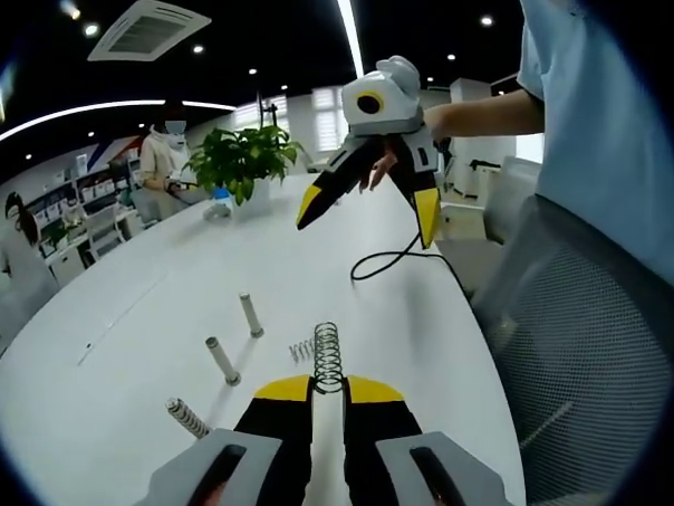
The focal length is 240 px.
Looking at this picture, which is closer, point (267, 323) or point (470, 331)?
point (470, 331)

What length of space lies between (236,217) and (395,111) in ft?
2.387

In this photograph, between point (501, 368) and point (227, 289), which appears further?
point (227, 289)

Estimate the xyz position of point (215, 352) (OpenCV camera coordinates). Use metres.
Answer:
(-0.105, 0.085, 0.173)

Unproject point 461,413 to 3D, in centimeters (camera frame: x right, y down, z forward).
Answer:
(10.8, 13.5, 14.6)

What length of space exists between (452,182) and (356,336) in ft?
16.660

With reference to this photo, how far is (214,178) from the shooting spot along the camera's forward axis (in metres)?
0.674

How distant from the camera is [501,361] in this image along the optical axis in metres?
0.210

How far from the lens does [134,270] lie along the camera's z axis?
464 millimetres

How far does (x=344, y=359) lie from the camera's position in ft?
0.730

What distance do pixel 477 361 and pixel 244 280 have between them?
0.362 metres

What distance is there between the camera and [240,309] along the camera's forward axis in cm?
30.7

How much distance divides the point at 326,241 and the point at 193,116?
6332 mm

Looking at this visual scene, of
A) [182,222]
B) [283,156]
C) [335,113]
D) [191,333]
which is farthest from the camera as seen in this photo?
[335,113]

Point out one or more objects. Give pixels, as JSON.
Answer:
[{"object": "spring", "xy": [328, 355]}]

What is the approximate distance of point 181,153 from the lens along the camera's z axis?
122.0 centimetres

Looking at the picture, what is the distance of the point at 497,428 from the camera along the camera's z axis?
12.2 centimetres

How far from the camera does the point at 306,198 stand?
24.8cm
